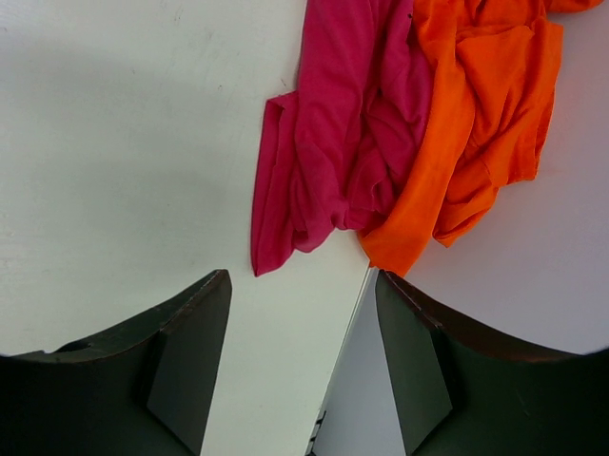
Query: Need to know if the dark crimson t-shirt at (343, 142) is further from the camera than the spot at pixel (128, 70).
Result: yes
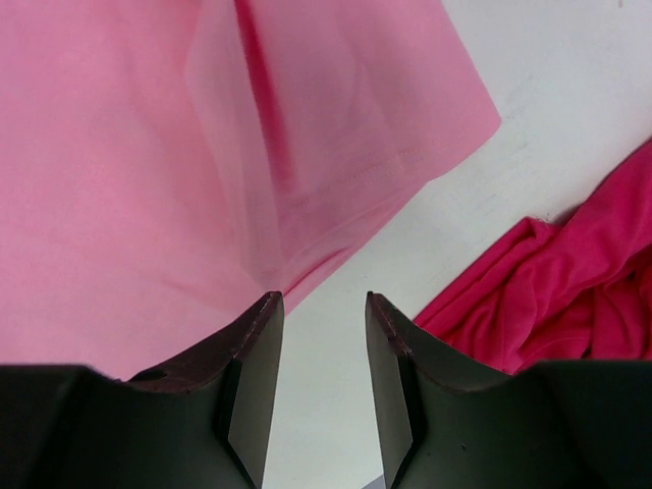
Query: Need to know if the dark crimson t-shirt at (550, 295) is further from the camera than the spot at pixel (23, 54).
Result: yes
